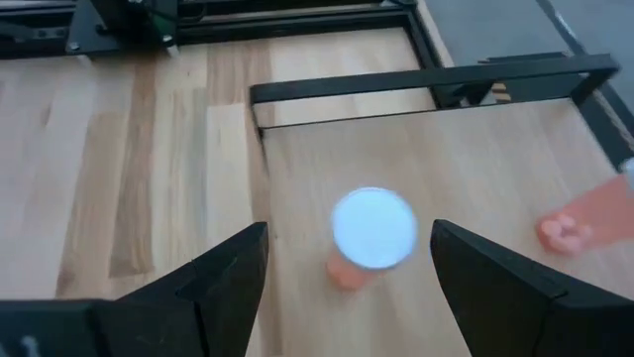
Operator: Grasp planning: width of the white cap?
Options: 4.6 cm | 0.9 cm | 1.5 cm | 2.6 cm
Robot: 2.6 cm
